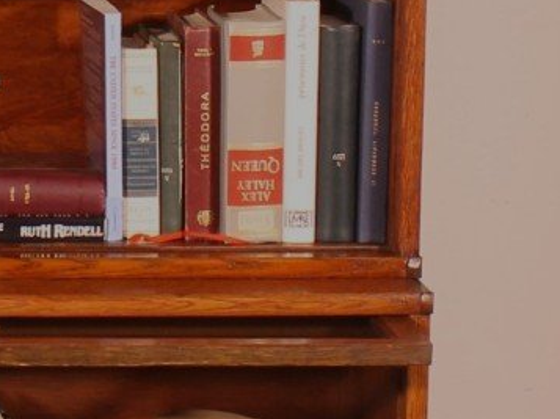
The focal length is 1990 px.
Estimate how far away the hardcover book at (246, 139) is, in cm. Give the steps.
Edges: (249, 8), (254, 244)
True span ≈ 28.5 cm
Span in the image = √((254 - 249)² + (244 - 8)²) = 236 px
Depth = focal length · true span / span in the image = 1990 · 28.5 / 236 = 240.3 cm
